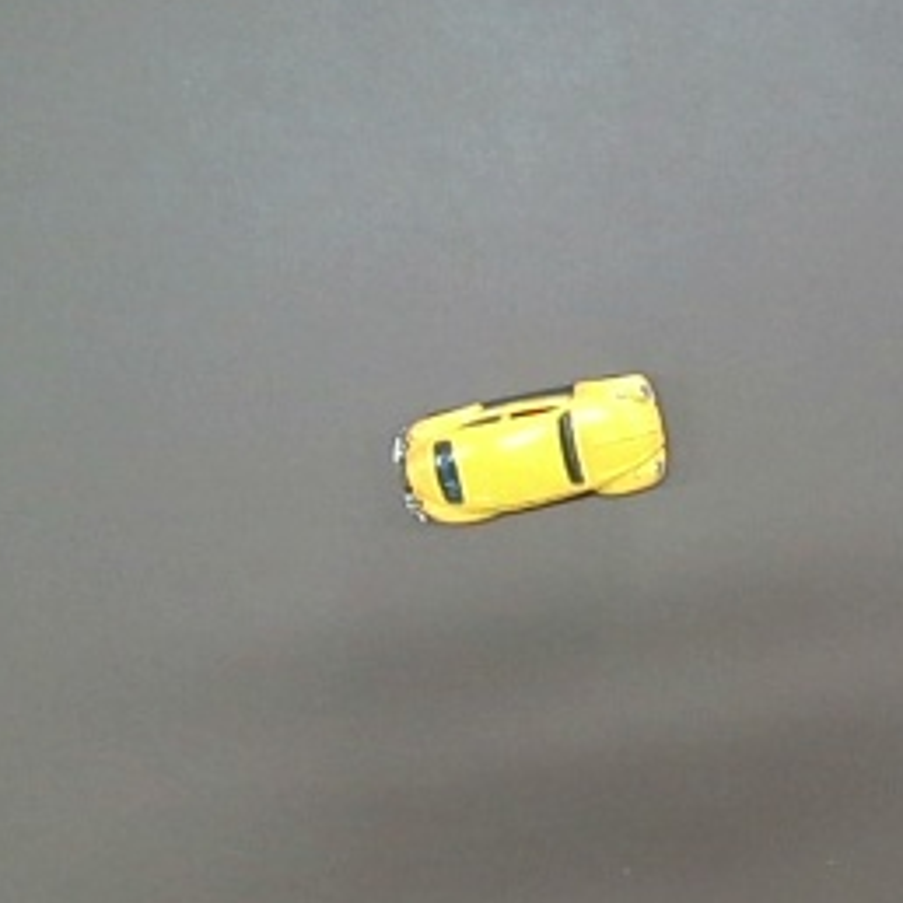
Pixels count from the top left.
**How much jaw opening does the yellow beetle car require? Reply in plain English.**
The span of the yellow beetle car from edge to edge is 4.4 centimeters.

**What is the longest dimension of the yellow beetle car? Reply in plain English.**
The longest visible dimension of the yellow beetle car is 10.7 centimeters.

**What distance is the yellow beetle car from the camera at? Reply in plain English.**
The yellow beetle car lies at roughly 54.0 centimeters from the camera.

